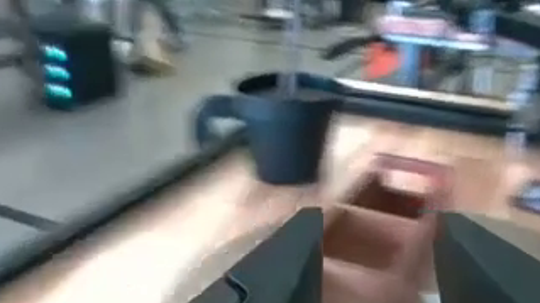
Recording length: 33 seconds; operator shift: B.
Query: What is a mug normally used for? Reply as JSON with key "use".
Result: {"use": "holding drinks"}
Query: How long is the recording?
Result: 33 seconds.
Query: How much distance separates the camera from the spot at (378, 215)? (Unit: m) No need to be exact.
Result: It's 0.4 m away.
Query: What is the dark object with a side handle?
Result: A mug.
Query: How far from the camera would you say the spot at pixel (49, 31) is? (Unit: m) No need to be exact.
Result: 3.6 m, roughly.
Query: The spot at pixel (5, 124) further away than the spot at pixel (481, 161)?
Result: yes
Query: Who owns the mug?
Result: Can't tell from the photo.
